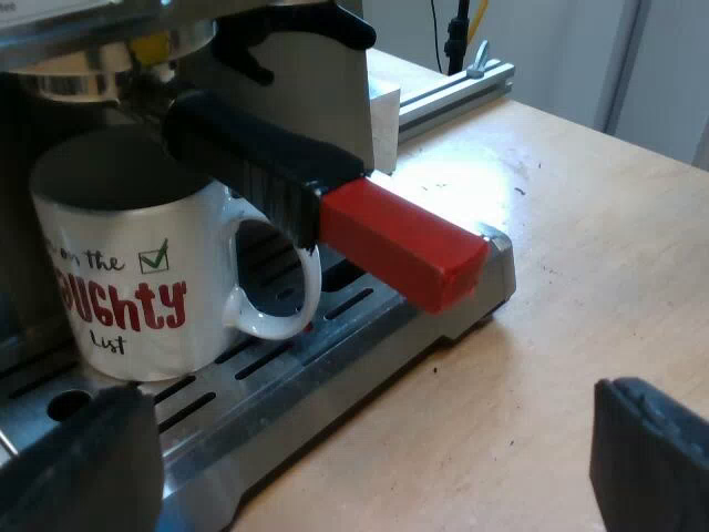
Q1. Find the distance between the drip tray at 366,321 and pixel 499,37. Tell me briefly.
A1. Roughly 123.6 centimeters in a straight line.

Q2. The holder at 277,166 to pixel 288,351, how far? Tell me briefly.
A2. 15.7 centimeters or so.

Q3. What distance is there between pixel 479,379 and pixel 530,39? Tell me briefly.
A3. About 116.0 centimeters apart.

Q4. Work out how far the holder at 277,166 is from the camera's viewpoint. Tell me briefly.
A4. Maybe 19.7 centimeters.

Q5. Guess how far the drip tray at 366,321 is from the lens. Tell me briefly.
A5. That's 35.8 centimeters.

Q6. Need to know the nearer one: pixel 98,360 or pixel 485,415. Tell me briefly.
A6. Pixel 98,360, by the look of it.

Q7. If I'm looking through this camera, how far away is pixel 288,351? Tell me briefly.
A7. Depth: 33.8 centimeters.

